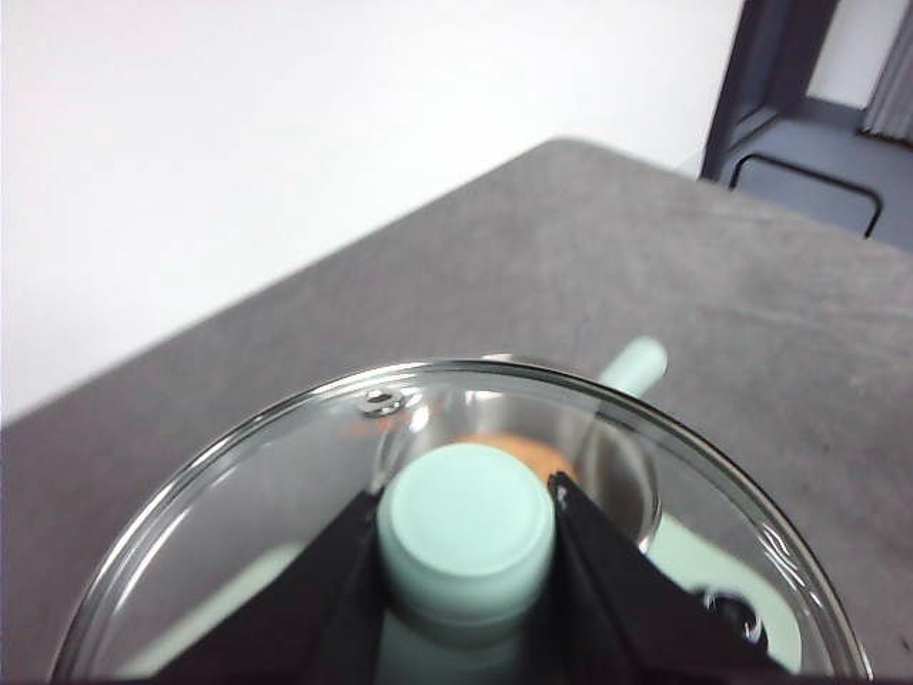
Input: distance camera the mint-green knob
[meters]
Output: 0.108 metres
Input: Estimate how far the mint-green knob at (467, 514) lies from the lid at (226, 524) in the physical scene. [meters]
Output: 0.081 metres
Input: In the real world, how wide is the mint-green knob (meters)?
Output: 0.028 metres
